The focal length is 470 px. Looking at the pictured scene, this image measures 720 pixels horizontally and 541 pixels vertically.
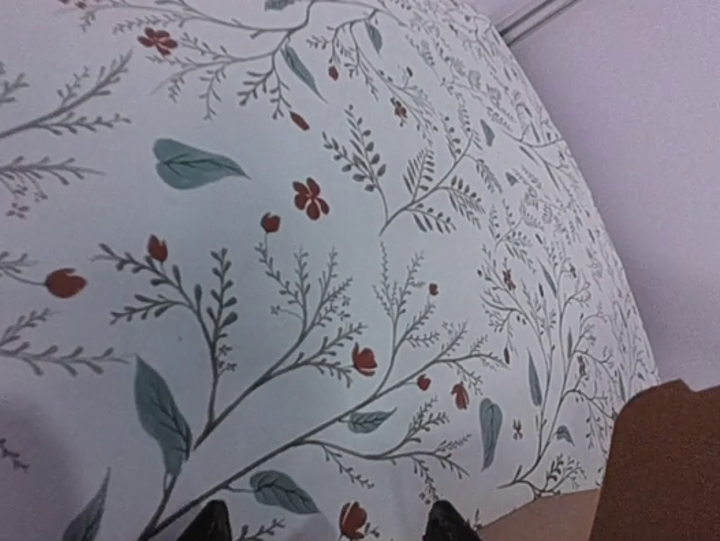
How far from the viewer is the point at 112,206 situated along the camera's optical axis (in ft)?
0.36

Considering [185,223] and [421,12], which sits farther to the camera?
[421,12]

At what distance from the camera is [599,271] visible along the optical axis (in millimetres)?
433

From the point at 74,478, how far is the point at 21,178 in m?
0.07

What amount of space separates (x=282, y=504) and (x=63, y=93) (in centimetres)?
13.2

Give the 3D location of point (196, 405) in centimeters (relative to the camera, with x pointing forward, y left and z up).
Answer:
(10.8, 4.1, -3.3)

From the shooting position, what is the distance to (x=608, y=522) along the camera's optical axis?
88 millimetres

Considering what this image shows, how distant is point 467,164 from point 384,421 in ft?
0.60

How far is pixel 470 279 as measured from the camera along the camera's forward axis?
0.23 metres

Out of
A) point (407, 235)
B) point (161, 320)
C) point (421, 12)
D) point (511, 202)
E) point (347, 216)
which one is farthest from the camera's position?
point (421, 12)

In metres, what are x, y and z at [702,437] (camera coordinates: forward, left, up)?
(0.077, -0.074, -0.034)

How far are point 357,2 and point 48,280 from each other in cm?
26.2

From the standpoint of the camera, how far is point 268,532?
0.350 ft

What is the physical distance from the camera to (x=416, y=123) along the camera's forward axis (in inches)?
9.87

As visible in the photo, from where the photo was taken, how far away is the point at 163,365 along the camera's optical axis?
10.6 centimetres

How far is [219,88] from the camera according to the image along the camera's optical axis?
15.4 cm

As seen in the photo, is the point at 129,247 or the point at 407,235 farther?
the point at 407,235

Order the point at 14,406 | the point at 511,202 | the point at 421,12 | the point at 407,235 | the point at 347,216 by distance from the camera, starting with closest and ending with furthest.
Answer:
the point at 14,406 → the point at 347,216 → the point at 407,235 → the point at 511,202 → the point at 421,12

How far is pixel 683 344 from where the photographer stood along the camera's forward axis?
0.55 metres

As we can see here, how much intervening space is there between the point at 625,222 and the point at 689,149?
138 millimetres

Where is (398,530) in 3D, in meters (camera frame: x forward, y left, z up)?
(0.137, -0.014, -0.085)

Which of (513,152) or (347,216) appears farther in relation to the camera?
(513,152)

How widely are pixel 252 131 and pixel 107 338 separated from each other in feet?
0.30
